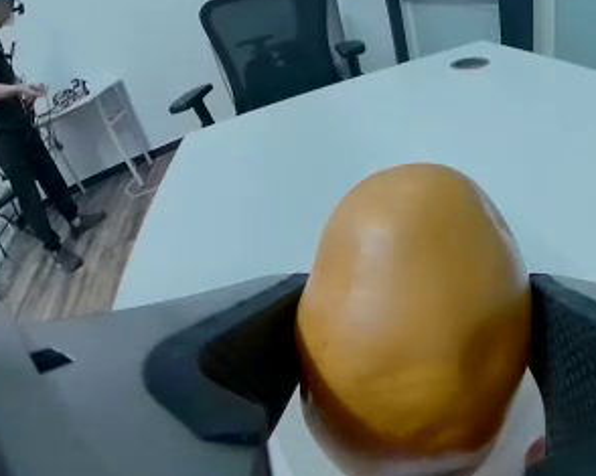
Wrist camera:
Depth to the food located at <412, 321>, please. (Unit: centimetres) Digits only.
7.3
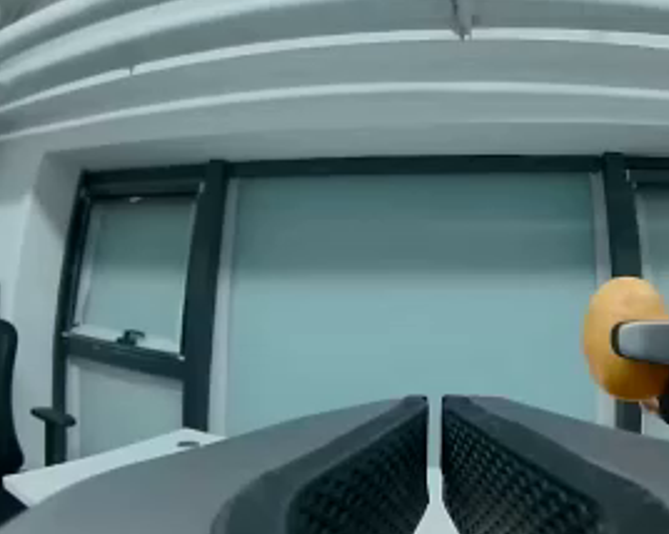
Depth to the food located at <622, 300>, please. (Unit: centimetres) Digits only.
22.5
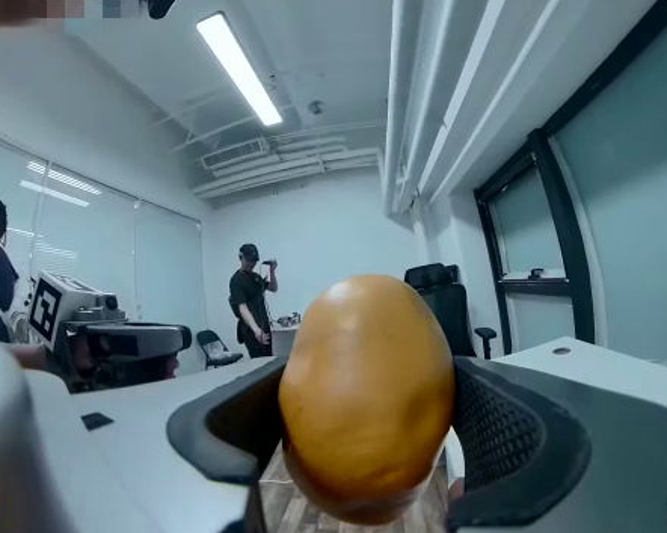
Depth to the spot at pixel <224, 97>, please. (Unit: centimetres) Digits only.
223.0
